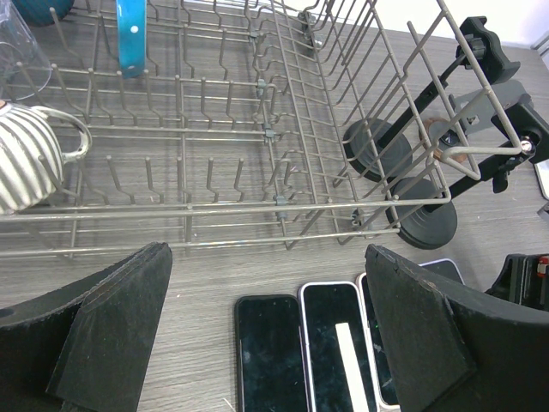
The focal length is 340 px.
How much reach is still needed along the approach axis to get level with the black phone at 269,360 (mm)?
roughly 21 mm
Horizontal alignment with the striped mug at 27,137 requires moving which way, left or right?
left
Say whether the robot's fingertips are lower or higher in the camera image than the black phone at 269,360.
higher
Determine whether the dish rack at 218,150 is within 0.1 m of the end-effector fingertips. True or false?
false
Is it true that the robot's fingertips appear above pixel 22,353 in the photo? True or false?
true
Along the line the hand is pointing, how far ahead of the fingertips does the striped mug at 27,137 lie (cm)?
roughly 13.2 cm
